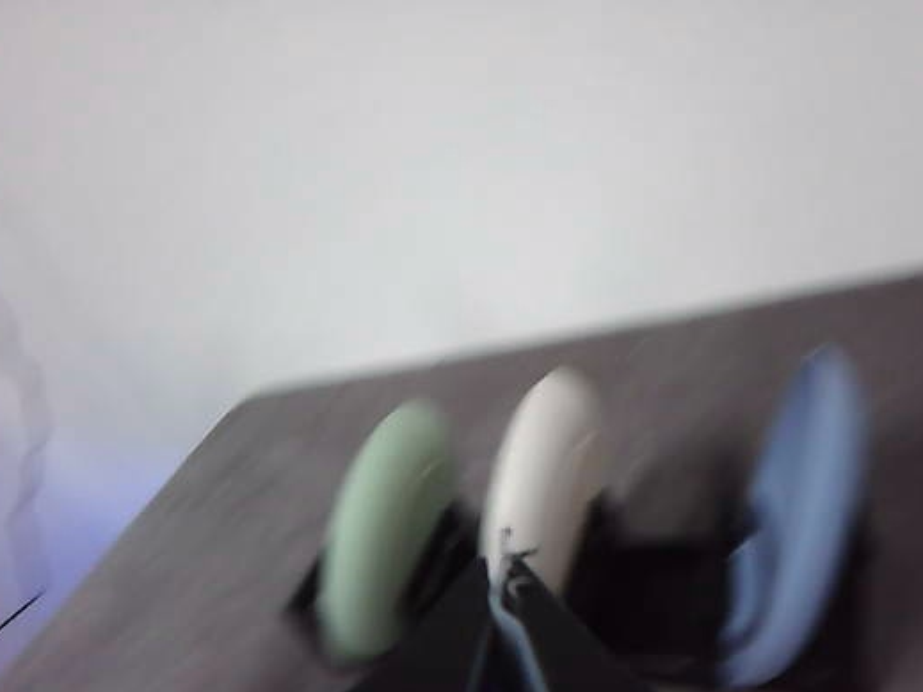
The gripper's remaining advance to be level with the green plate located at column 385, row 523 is 36 cm.
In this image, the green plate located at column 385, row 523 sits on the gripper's left.
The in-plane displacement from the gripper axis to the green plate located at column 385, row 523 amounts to 8 cm left and 18 cm down.
